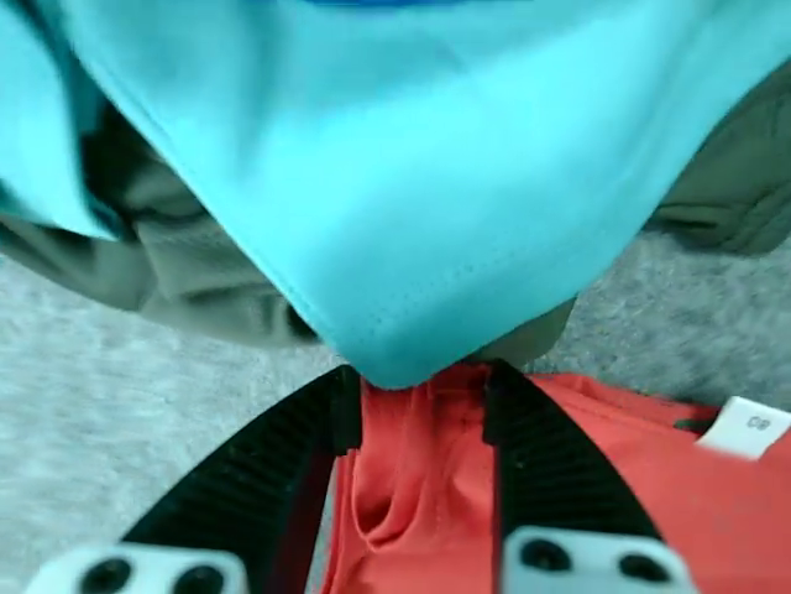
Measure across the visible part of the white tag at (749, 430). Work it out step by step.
Physical size ≈ 1.5 cm
Edge pixels: (715, 419), (778, 439)
Size in pixels = √((778 − 715)² + (439 − 419)²) = 66 px
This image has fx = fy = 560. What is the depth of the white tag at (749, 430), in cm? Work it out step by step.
Distance = focal length × physical size / size in pixels = 560 × 1.5 / 66 = 12.7 cm
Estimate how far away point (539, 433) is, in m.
0.100
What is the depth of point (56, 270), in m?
0.122
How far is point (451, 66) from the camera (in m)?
0.080
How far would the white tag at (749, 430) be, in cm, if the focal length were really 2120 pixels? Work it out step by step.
Distance = focal length × physical size / size in pixels = 2120 × 1.5 / 66 = 48.2 cm
